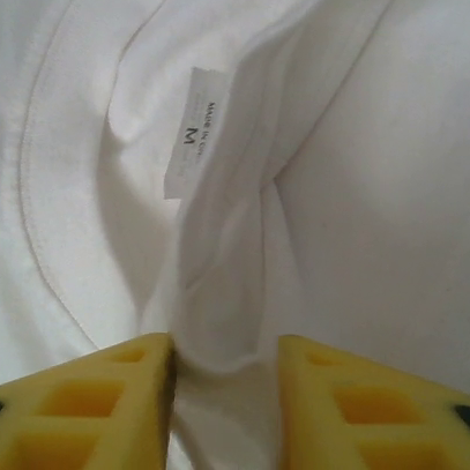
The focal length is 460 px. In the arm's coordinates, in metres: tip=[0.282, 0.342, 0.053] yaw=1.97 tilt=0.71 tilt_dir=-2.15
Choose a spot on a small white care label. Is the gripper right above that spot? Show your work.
Small white care label: at (206, 95)
Where the gripper would land: (227, 355)
Error right in the image ≈ -0.013 m
Error up in the image ≈ 0.062 m
Image right, in the arm's axes = (cos(yaw), sin(yaw)) = (cos(1.97), sin(1.97)) = (-0.389, 0.921)
Image up, in the arm's axes = (-sin(yaw), cos(yaw)) = (-0.921, -0.389)
Move = error right · image right + error up · image up = -0.013 · (-0.389, 0.921) + 0.062 · (-0.921, -0.389) = (-0.052, -0.036) m
Target = tip + move = (0.282, 0.342) + (-0.052, -0.036) = (0.230, 0.306) m
Distance to move = √((-0.052)² + (-0.036)²) = 0.063 m
Lined up (within 0.02 m)? 0.063 ≥ 0.02, so no
